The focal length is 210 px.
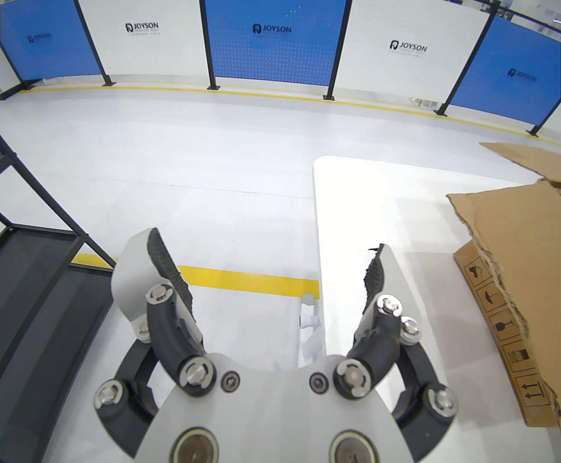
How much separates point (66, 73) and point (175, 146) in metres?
2.304

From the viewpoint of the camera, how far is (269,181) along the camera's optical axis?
1.459 m

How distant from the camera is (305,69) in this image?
2237 millimetres

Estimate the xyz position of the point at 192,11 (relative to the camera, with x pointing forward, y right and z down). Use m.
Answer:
(1.914, -0.798, -2.235)

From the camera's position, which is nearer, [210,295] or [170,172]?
[210,295]

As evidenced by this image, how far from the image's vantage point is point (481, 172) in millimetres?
1736

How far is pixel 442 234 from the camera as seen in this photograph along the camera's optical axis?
0.359 metres

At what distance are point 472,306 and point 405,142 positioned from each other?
84.20 inches

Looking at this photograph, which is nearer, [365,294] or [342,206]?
[365,294]

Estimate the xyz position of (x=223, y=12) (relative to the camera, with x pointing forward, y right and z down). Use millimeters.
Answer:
(1913, -483, -2203)

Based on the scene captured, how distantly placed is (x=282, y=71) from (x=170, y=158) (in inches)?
66.19

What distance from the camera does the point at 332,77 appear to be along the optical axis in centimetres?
226.2

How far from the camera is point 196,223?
120.7 centimetres

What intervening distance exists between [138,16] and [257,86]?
1.390 metres

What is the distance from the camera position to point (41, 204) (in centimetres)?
122.7

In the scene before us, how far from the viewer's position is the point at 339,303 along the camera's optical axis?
0.892 ft

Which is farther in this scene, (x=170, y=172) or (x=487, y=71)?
(x=487, y=71)
